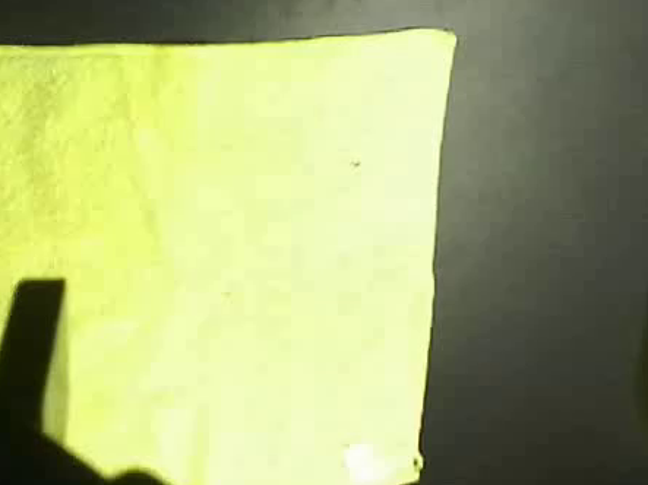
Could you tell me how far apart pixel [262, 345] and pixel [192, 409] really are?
about 5.9 centimetres

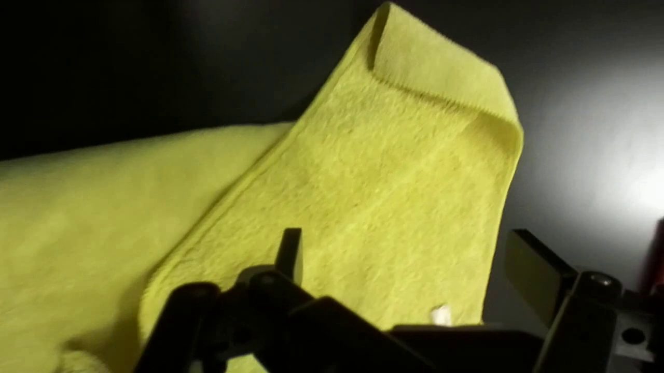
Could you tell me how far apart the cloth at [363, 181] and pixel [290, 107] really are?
about 6.4 centimetres

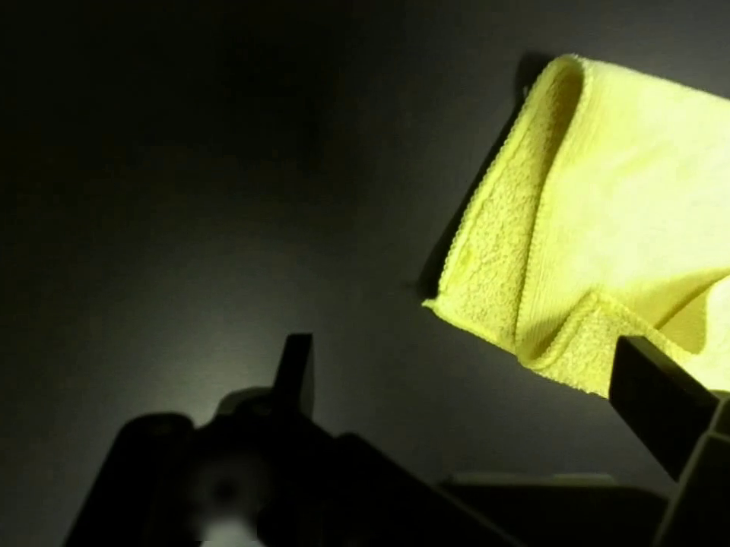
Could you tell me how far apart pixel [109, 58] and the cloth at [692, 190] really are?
about 23.0 centimetres

